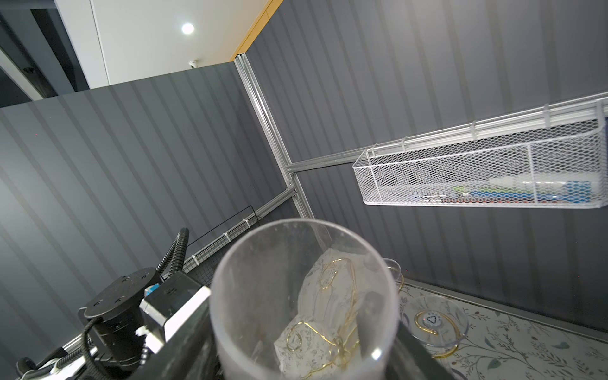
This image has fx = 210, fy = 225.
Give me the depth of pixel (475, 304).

around 59 cm

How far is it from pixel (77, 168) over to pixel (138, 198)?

around 16 cm

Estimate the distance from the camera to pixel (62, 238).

around 55 cm

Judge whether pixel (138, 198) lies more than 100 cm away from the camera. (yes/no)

no

